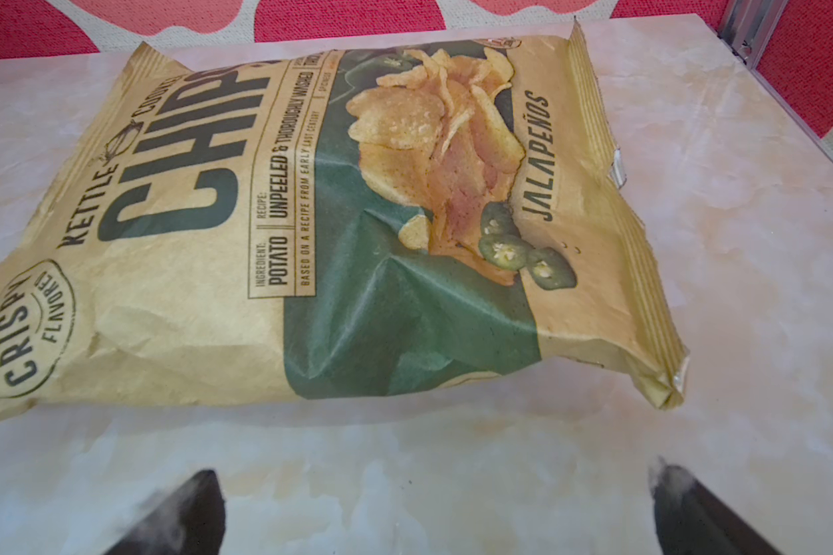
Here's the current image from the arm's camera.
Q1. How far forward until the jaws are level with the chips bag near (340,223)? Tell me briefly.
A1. 7.5 cm from the fingertips.

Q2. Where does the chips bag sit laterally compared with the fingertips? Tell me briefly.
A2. Best guess: 3.3 cm left.

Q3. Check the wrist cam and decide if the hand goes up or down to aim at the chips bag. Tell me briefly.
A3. Direction: up.

